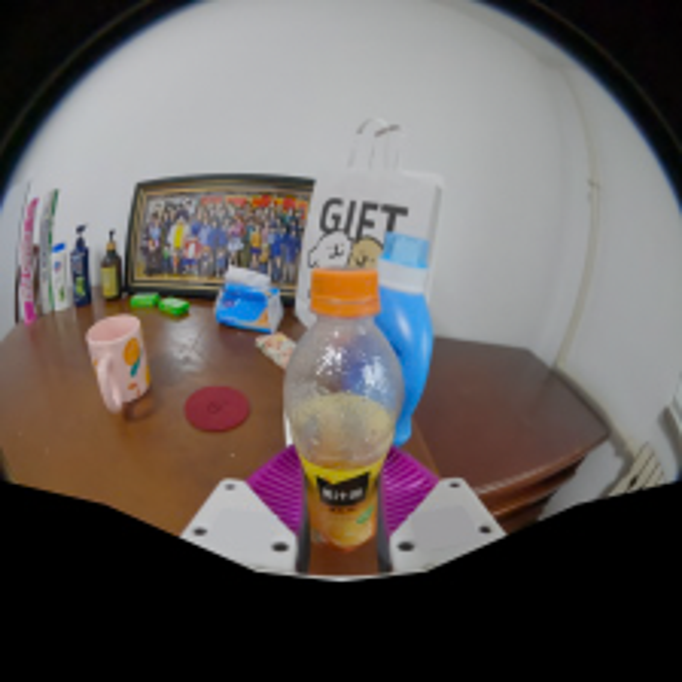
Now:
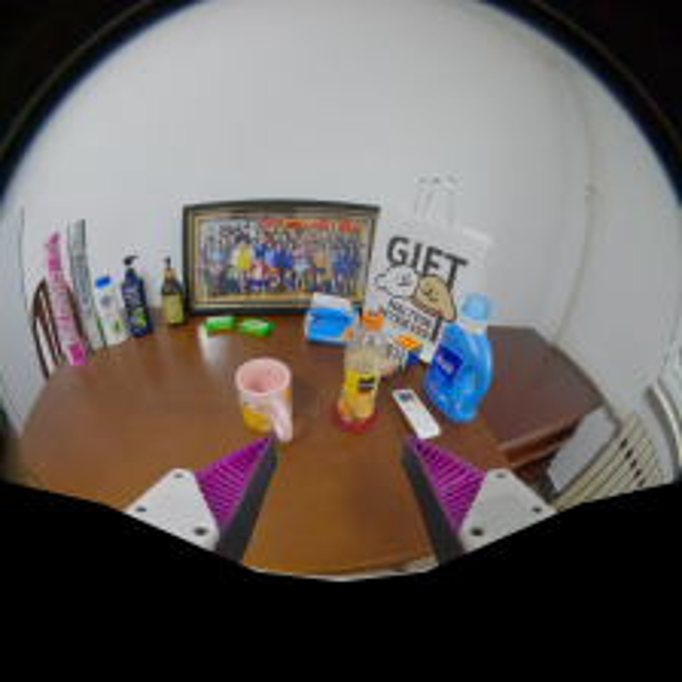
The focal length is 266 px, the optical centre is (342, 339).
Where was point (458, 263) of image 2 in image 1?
[396, 214]
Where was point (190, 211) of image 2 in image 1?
[141, 187]
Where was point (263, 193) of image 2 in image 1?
[210, 170]
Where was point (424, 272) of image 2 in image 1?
[358, 236]
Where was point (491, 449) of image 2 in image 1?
hidden
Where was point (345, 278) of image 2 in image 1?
[284, 262]
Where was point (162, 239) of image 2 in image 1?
[119, 214]
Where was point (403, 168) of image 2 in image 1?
[362, 144]
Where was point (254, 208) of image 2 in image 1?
[197, 184]
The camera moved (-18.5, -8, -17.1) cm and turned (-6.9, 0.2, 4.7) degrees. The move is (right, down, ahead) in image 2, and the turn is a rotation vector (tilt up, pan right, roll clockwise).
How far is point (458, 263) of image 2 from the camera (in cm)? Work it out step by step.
Match in image 1: (396, 214)
Lens distortion: too large to triangulate
Estimated depth ~ 52.4 cm
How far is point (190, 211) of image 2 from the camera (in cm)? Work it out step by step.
Match in image 1: (141, 187)
Lens distortion: too large to triangulate
Estimated depth ~ 61.8 cm
